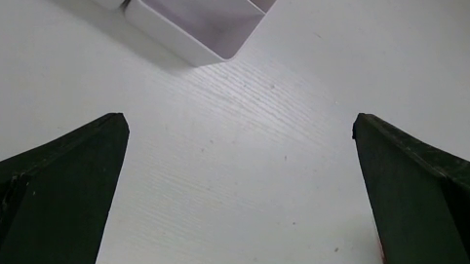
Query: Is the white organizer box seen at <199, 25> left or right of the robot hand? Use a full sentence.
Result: With the gripper as reference, the white organizer box seen at <199, 25> sits to the left.
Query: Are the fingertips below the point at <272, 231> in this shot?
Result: No.
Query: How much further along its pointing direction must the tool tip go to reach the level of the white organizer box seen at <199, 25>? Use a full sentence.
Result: Along the tool axis, the white organizer box seen at <199, 25> sits beyond the tool tip by 19.9 centimeters.
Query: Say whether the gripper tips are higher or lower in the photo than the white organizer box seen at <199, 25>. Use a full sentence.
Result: In the photo, the gripper tips appear lower than the white organizer box seen at <199, 25>.
